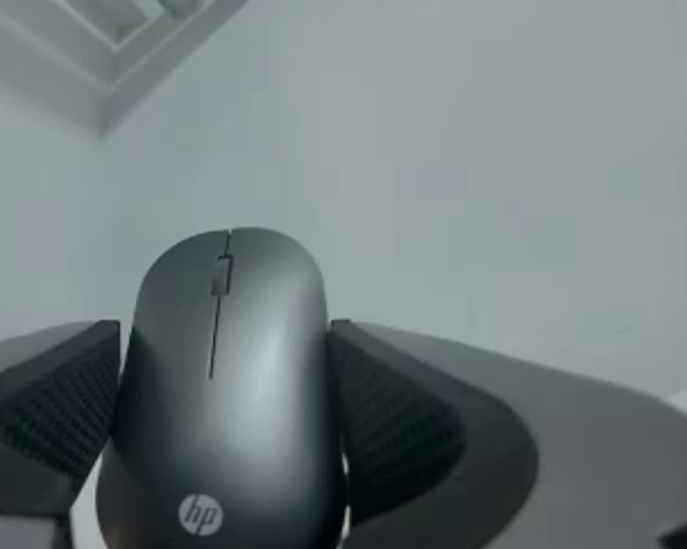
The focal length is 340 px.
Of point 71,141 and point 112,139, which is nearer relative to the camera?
point 71,141

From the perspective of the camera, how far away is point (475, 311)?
2.418 ft

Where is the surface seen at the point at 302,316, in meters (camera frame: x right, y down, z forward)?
(-0.011, 0.012, 0.104)

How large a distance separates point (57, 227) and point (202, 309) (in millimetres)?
878

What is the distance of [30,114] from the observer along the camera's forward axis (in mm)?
516

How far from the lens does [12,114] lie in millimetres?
466

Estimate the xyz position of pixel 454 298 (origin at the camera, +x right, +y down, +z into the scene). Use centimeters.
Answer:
(22.0, 5.1, 73.7)

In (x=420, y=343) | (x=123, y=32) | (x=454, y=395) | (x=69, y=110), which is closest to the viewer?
(x=454, y=395)

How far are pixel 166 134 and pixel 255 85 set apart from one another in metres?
0.279

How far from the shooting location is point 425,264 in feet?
2.429

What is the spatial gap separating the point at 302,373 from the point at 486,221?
714mm

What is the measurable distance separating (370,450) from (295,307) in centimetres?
4.3

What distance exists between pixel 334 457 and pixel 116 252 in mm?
894

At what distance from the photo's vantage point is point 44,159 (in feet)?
1.917

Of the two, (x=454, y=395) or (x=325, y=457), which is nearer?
(x=454, y=395)

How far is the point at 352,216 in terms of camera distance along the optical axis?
745 millimetres

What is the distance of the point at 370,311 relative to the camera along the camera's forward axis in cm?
74.6

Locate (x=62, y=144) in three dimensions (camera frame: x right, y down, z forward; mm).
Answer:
(-712, -300, 635)

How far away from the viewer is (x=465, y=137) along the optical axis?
731 millimetres

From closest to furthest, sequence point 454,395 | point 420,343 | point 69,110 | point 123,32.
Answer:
point 454,395 < point 420,343 < point 69,110 < point 123,32

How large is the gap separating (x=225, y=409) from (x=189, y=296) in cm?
3.1

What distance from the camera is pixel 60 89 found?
0.590 metres

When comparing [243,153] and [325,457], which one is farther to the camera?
[243,153]
